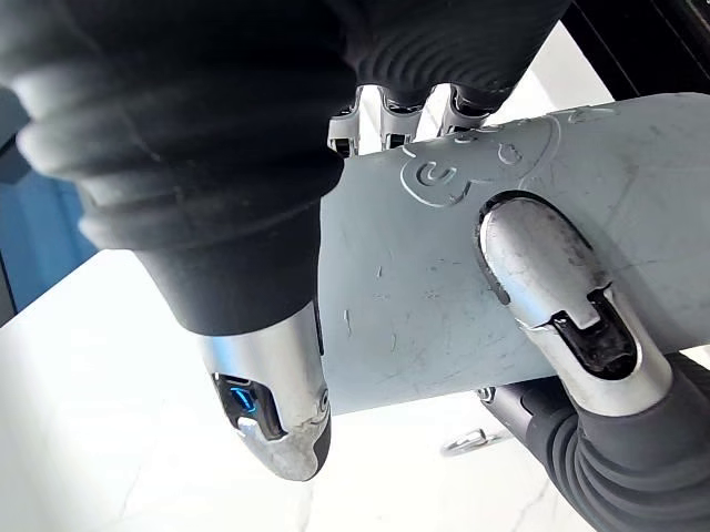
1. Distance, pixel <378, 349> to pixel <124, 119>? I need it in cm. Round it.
7
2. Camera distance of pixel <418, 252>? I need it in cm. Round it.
9
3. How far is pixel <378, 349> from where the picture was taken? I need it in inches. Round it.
4
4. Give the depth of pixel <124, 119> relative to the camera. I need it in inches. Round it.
2
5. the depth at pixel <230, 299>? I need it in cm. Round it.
6
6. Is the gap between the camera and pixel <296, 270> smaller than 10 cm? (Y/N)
Y
